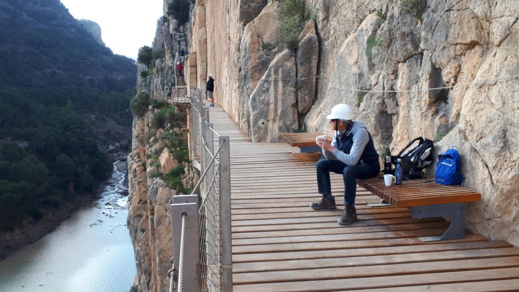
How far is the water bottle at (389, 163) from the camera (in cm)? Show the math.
Opposite edges: (386, 156), (389, 174)
True span: about 17.8 cm
Span in pixels = sqrt((389 - 386)^2 + (174 - 156)^2) = 18 px
Focal length: about 420 px
Depth = focal length * true span / span in pixels = 420 * 17.8 / 18 = 415.3 cm
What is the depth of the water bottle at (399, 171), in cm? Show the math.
Opposite edges: (398, 158), (398, 184)
True span: about 25.0 cm
Span in pixels = 184 - 158 = 26 px
Depth = focal length * true span / span in pixels = 420 * 25.0 / 26 = 403.8 cm
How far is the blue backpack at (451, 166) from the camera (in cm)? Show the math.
Opposite edges: (450, 148), (450, 185)
True span: about 32.9 cm
Span in pixels = 185 - 148 = 37 px
Depth = focal length * true span / span in pixels = 420 * 32.9 / 37 = 373.5 cm
